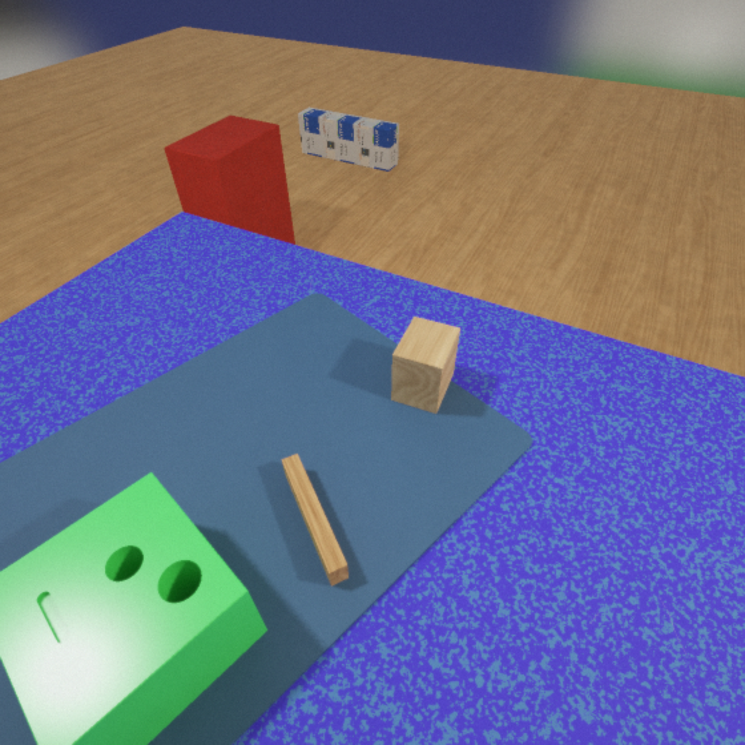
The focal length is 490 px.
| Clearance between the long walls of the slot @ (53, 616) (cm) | 0.6 cm |
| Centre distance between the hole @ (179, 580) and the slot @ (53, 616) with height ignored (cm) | 6.0 cm |
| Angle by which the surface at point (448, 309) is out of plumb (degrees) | 90 degrees |
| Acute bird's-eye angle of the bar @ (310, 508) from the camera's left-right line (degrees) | 64 degrees |
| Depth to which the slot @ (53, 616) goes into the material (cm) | 0.3 cm |
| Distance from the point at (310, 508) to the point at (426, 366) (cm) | 13.3 cm |
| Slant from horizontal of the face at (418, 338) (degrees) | 0 degrees |
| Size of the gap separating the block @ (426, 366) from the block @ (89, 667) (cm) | 18.2 cm |
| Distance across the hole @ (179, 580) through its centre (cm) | 2.2 cm |
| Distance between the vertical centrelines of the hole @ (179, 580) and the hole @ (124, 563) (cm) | 3.3 cm |
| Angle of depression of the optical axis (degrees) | 46 degrees |
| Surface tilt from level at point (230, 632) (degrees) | 90 degrees |
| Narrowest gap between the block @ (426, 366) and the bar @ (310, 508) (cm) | 9.7 cm |
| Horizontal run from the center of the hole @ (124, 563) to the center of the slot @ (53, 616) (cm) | 3.7 cm |
